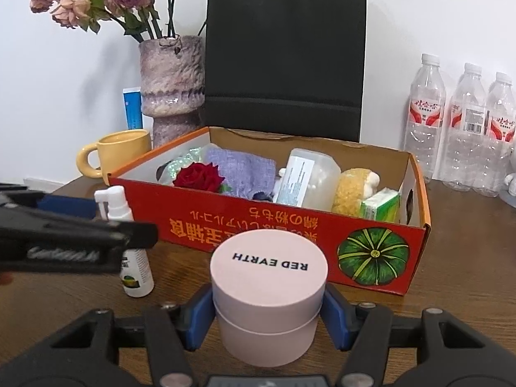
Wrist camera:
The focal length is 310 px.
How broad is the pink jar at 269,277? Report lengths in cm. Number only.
4.4

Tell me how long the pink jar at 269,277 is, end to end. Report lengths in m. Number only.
0.065

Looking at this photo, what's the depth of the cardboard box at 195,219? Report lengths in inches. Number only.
11.5

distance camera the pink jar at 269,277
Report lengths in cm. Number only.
12.4

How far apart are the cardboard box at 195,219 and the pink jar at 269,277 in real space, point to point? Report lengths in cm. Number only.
18.5

